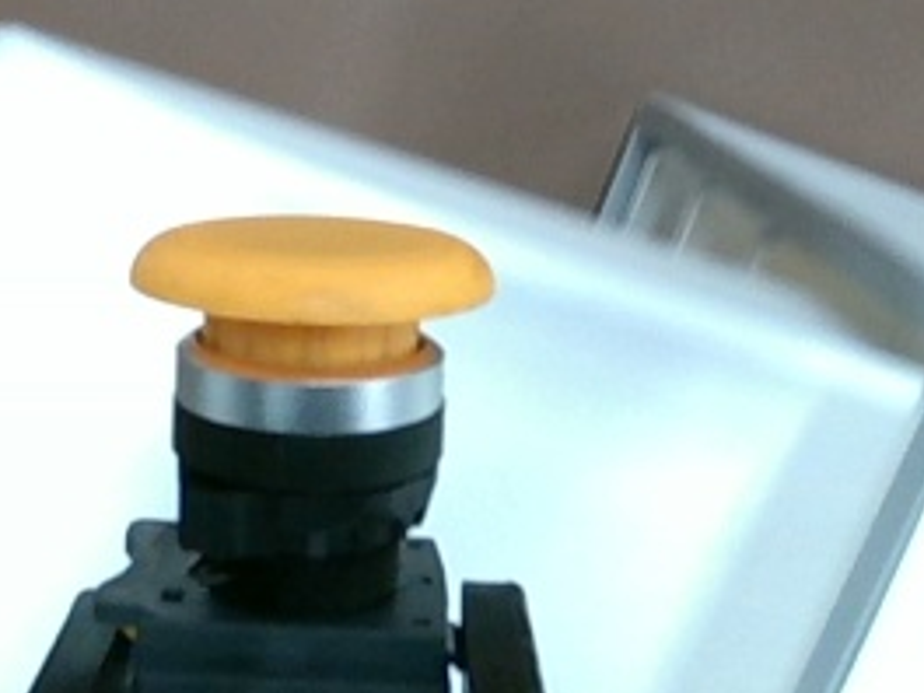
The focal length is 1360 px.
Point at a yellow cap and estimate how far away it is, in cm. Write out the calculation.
Location: (302, 295)
Endpoints: (159, 297), (484, 297)
Size in the image = 484 - 159 = 325 px
Actual size ~ 3.5 cm
Depth = focal length * actual size / size in the image = 1360 * 3.5 / 325 = 14.6 cm
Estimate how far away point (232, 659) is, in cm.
13.8
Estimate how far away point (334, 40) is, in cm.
48.3
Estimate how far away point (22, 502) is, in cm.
28.1
